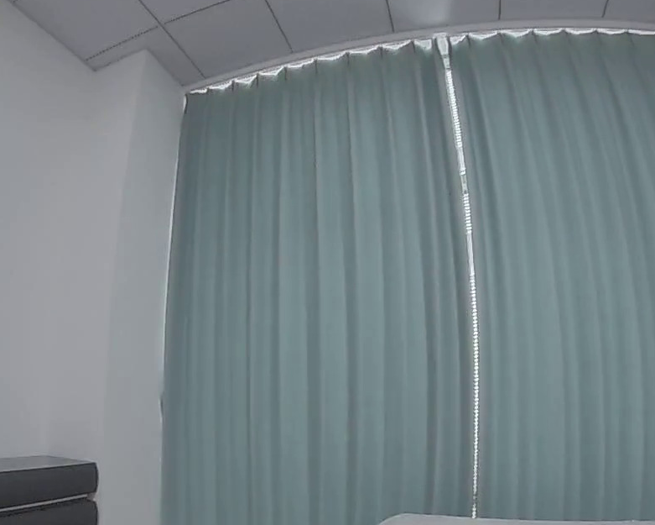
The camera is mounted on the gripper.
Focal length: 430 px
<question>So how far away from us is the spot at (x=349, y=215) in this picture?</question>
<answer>Maybe 231.6 cm.</answer>
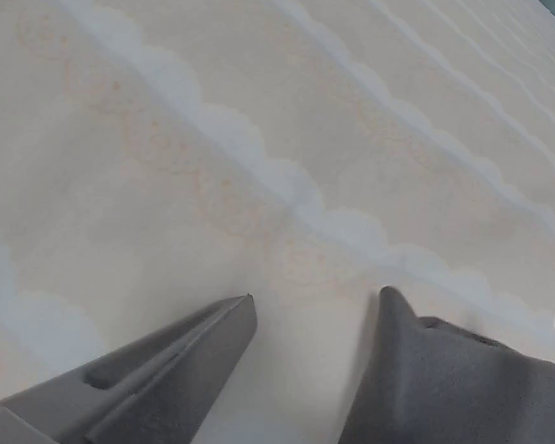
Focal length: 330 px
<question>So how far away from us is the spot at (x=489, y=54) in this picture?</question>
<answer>Maybe 22.9 cm.</answer>
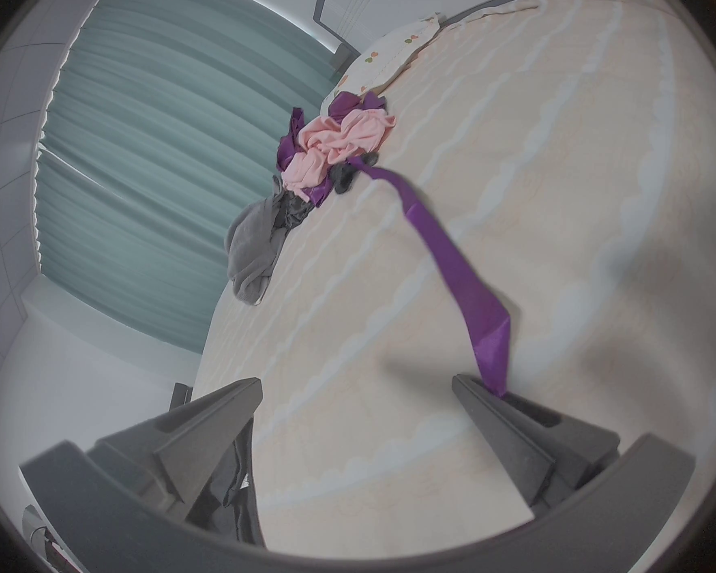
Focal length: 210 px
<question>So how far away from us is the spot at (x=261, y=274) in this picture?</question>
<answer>Maybe 41.6 cm.</answer>
